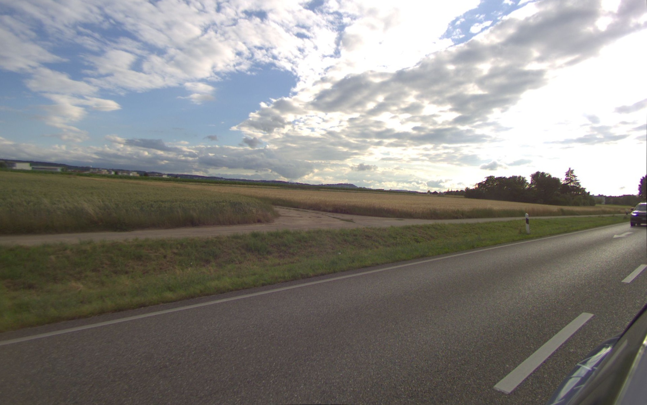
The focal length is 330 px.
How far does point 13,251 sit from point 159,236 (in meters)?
3.66

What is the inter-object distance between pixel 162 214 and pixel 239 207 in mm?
4939

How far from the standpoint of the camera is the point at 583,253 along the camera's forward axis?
9877 millimetres

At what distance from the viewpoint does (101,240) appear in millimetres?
8447

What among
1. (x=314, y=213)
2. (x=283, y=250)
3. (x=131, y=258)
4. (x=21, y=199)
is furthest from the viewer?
(x=314, y=213)

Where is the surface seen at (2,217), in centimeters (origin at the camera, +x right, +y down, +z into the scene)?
(-934, 53, 986)

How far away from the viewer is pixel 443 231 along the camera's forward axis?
55.5 feet

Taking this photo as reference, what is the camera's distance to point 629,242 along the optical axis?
1291 centimetres

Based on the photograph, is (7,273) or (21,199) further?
(21,199)

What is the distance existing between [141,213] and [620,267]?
47.7 feet

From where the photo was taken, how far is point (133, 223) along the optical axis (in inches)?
470

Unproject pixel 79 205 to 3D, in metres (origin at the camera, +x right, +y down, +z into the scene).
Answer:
(-8.57, 0.24, 11.97)

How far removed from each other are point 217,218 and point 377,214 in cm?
1342

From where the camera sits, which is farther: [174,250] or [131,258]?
[174,250]

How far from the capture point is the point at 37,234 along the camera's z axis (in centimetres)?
1005

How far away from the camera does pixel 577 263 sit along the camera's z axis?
331 inches

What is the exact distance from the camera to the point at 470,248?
10.8 meters

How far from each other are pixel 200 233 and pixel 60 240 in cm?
389

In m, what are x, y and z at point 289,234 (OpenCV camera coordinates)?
(-1.03, 1.21, 11.80)

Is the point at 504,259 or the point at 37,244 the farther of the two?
the point at 504,259

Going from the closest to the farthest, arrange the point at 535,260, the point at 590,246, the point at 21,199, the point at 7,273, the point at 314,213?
the point at 7,273 < the point at 535,260 < the point at 590,246 < the point at 21,199 < the point at 314,213

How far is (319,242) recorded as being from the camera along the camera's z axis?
1172 centimetres

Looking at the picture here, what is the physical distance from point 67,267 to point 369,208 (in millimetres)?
20535
